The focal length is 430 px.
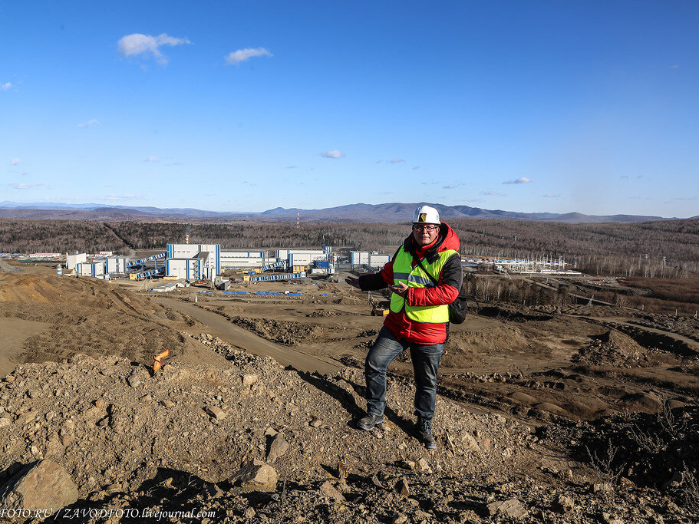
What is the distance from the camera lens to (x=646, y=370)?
62.8 feet

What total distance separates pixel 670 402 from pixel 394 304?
12257mm

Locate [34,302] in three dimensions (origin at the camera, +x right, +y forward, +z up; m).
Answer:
(-12.31, 16.59, -1.60)

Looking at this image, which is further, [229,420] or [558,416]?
[558,416]

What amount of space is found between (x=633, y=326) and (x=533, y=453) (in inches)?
1298

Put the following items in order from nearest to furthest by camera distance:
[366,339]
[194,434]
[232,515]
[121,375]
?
[232,515]
[194,434]
[121,375]
[366,339]

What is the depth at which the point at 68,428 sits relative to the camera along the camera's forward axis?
3978mm

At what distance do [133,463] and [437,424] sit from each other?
3237 millimetres

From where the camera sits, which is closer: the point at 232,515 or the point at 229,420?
the point at 232,515

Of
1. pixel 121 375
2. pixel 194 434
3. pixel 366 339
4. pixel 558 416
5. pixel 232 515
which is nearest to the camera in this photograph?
pixel 232 515

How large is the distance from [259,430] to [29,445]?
2.04m

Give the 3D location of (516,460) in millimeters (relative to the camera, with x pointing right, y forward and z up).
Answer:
(1938, 5030, -2319)

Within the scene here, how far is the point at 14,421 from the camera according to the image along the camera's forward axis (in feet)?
13.0

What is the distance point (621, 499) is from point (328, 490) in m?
2.42

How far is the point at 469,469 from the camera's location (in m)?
4.59

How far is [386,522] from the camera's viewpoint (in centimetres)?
288

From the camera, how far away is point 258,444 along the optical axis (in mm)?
4282

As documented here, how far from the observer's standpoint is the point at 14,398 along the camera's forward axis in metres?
4.23

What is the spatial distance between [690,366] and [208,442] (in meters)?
24.2

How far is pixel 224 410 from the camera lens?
474cm

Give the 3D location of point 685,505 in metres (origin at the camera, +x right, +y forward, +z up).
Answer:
(2.75, 3.55, -1.99)

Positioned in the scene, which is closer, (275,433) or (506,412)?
(275,433)

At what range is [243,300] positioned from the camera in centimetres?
4084
